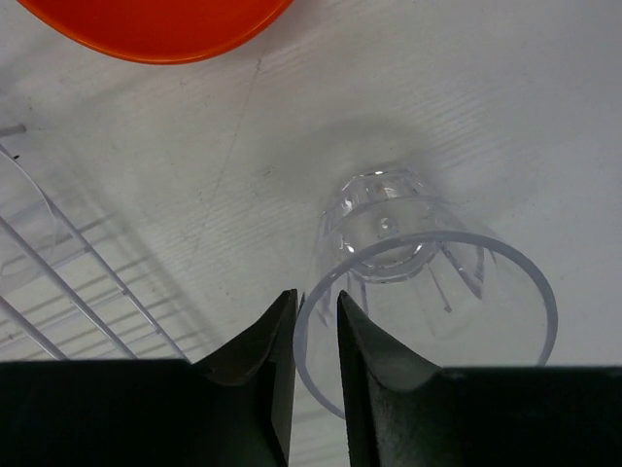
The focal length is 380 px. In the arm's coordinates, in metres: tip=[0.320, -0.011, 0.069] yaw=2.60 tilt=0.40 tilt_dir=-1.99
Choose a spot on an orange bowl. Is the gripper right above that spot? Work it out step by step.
Orange bowl: pixel (146, 31)
Spot straight below the gripper: (322, 223)
Offset right in the image ≈ -0.053 m
Offset up in the image ≈ 0.088 m
Image right, in the arm's axes = (cos(yaw), sin(yaw)) = (cos(2.60), sin(2.60)) = (-0.857, 0.516)
Image up, in the arm's axes = (-sin(yaw), cos(yaw)) = (-0.516, -0.857)
Move = offset right * image right + offset up * image up = -0.053 * (-0.857, 0.516) + 0.088 * (-0.516, -0.857) = (0.000, -0.103) m
Target = tip + move = (0.320, -0.011) + (0.000, -0.103) = (0.320, -0.114) m
Distance to move = sqrt(0.000^2 + (-0.103)^2) = 0.103 m
Lined up (within 0.02 m)? 0.103 >= 0.02, so no
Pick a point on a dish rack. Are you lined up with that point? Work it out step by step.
Dish rack: pixel (26, 331)
Spot straight below the gripper: (322, 223)
Offset right in the image ≈ -0.192 m
Offset up in the image ≈ -0.080 m
Image right, in the arm's axes = (cos(yaw), sin(yaw)) = (cos(2.60), sin(2.60)) = (-0.857, 0.516)
Image up, in the arm's axes = (-sin(yaw), cos(yaw)) = (-0.516, -0.857)
Move = offset right * image right + offset up * image up = -0.192 * (-0.857, 0.516) + (-0.080) * (-0.516, -0.857) = (0.206, -0.031) m
Target = tip + move = (0.320, -0.011) + (0.206, -0.031) = (0.526, -0.042) m
Distance to move = sqrt(0.206^2 + (-0.031)^2) = 0.208 m
Lined up (within 0.02 m)? 0.208 >= 0.02, so no
